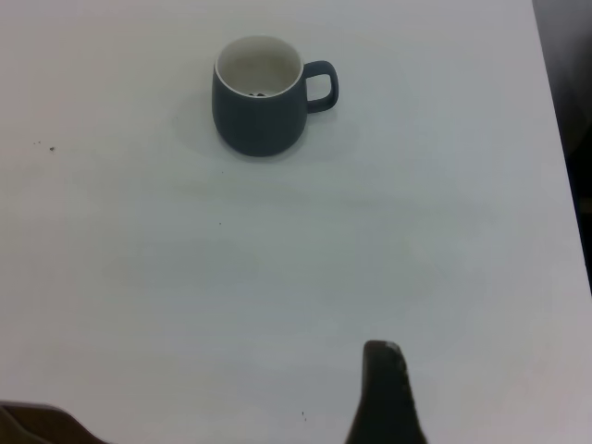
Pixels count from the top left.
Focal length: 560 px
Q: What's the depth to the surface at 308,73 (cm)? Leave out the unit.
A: 54.9
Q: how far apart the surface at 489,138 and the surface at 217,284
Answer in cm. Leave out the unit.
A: 31.8
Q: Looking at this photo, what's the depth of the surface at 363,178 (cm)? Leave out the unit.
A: 56.0
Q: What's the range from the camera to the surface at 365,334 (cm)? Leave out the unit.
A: 48.4
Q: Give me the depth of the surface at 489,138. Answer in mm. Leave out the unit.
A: 587
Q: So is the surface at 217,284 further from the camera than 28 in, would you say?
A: no
